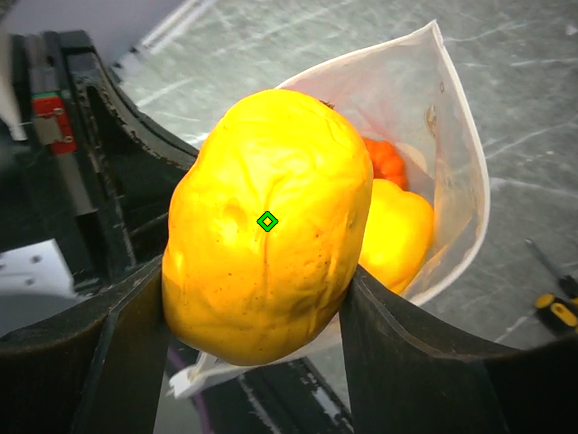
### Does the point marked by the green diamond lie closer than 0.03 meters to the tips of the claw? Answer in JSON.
{"answer": false}

